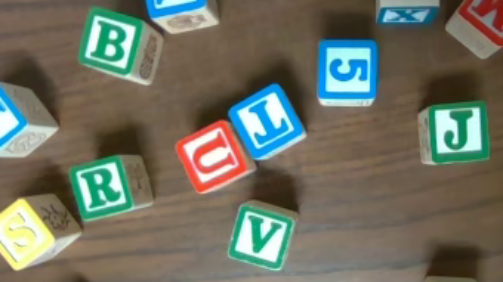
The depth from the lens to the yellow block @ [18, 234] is 258 mm.
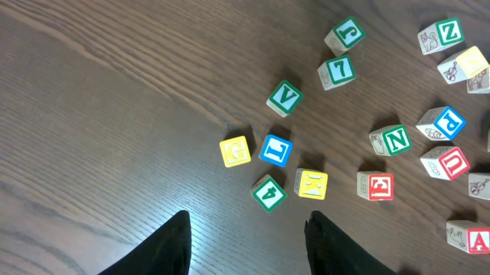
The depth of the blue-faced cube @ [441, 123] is 288 mm.
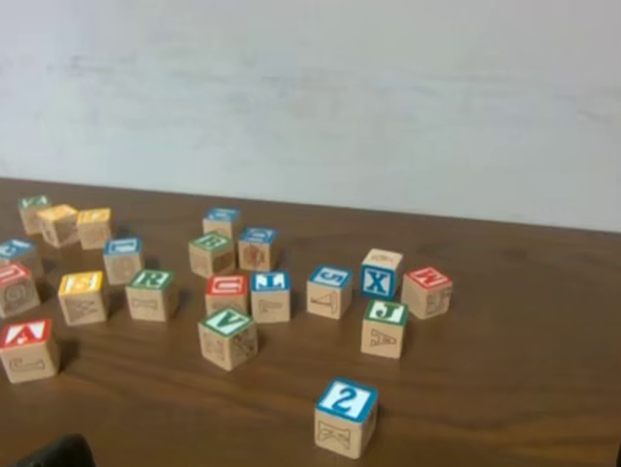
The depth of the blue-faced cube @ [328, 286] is 413 mm.
